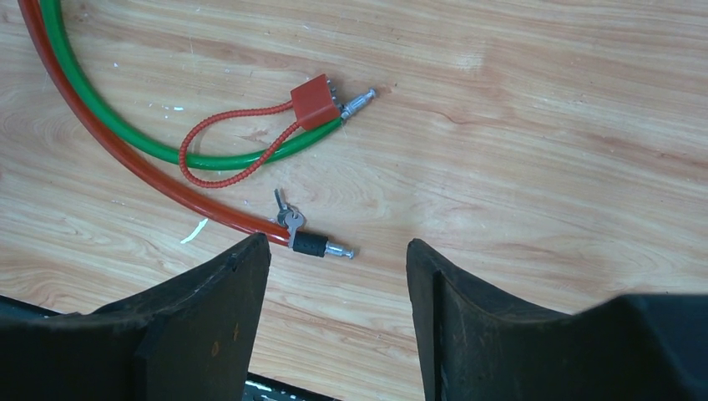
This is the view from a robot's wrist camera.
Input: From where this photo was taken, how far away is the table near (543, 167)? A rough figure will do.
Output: Roughly 0.27 metres.
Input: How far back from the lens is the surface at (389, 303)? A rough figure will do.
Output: Somewhere near 0.29 metres.
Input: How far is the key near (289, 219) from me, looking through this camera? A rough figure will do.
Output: It's about 0.29 metres away.
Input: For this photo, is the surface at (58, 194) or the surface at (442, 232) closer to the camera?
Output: Looks like the surface at (442, 232).
